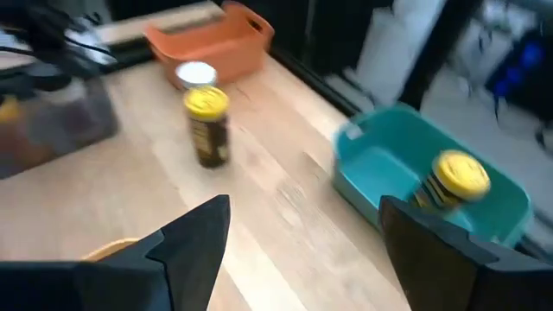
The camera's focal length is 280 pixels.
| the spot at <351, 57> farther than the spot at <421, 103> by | 360 mm |
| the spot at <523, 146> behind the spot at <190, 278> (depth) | 1622 mm |
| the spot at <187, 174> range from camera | 387 mm |
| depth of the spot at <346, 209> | 371 mm |
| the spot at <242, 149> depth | 424 mm |
